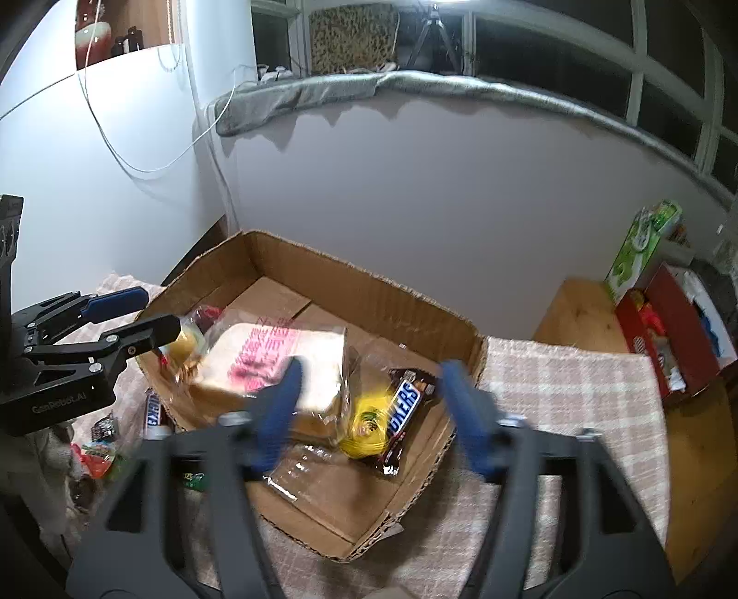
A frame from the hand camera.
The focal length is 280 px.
1. Report the point-to-point distance between point (x=461, y=104) and point (x=450, y=522).
a. 136 cm b. 40 cm c. 60 cm d. 91 cm
c. 60 cm
2. camera to point (x=327, y=486) distance pls
a. 9 cm b. 16 cm
b. 16 cm
3. how far is point (x=206, y=394) from point (x=231, y=112) in real life
a. 105 cm b. 38 cm c. 63 cm
c. 63 cm
